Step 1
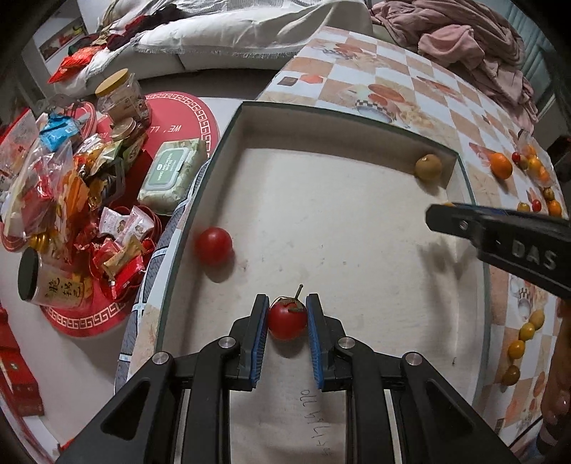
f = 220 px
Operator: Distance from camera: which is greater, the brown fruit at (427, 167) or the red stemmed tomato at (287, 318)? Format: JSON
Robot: {"value": "brown fruit"}
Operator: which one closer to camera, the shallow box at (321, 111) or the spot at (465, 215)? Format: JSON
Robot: {"value": "spot at (465, 215)"}
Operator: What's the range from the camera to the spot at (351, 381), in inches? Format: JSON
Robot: {"value_in": 2.3}
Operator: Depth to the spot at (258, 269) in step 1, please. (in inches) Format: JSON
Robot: {"value_in": 5.6}
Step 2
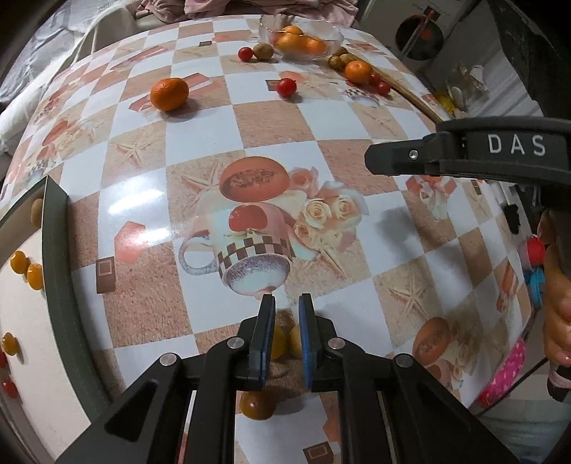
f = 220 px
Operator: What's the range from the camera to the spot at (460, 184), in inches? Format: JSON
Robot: {"value_in": 8.6}
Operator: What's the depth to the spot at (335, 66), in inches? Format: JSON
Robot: {"value_in": 9.1}
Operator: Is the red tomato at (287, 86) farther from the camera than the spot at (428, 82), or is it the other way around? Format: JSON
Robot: {"value": "spot at (428, 82)"}
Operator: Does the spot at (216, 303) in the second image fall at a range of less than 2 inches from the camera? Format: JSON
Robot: {"value": false}
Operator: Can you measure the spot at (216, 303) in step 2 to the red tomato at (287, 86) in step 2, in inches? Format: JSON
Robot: {"value_in": 8.2}
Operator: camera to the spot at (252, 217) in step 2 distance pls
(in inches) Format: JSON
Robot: {"value_in": 5.9}
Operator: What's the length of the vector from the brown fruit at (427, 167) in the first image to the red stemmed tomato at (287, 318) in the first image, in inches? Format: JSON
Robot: {"value_in": 6.7}
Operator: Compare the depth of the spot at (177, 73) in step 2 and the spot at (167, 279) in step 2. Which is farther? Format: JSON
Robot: {"value": "spot at (177, 73) in step 2"}
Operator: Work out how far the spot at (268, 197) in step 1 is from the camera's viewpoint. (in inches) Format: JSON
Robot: {"value_in": 6.3}
